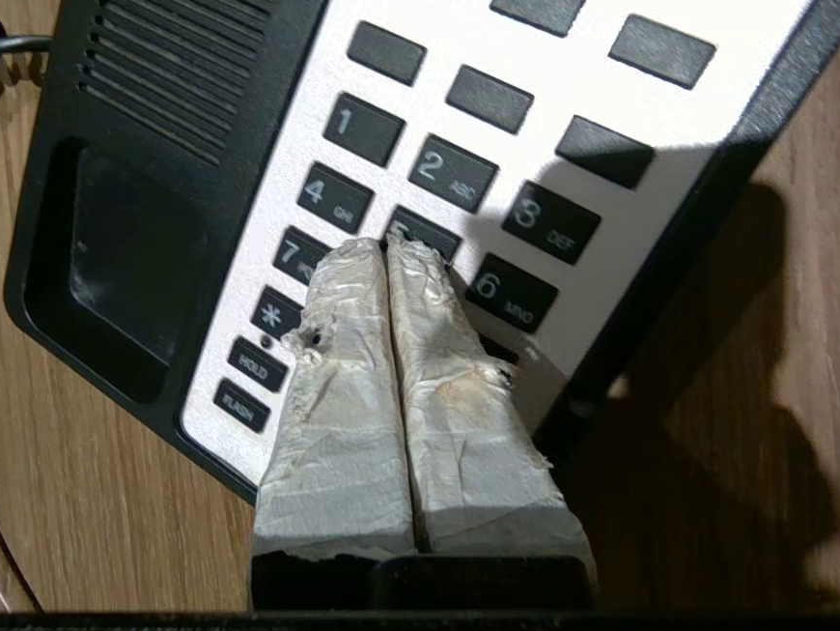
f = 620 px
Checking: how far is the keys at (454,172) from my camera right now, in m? 0.111 meters
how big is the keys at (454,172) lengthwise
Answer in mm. 14 millimeters
